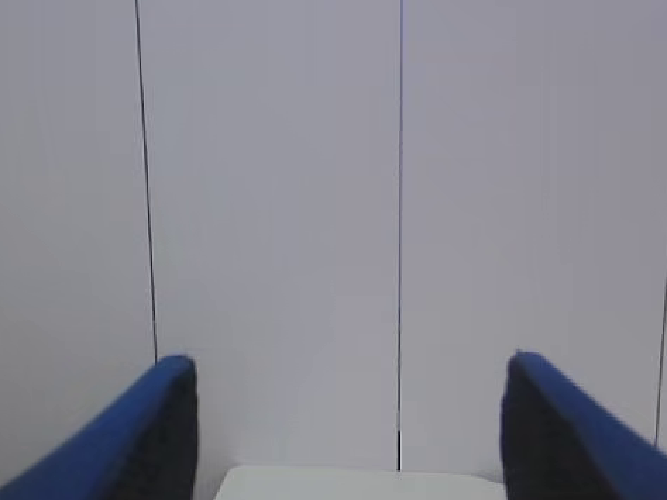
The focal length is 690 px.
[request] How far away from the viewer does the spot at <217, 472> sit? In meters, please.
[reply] ~1.198 m
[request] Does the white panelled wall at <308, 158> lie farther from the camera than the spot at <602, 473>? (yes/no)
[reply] yes
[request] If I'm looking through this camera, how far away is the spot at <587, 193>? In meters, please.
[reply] ~1.029 m
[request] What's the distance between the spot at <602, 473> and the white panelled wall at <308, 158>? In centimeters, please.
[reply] ~98.5 cm
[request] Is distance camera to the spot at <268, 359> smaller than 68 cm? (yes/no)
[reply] no
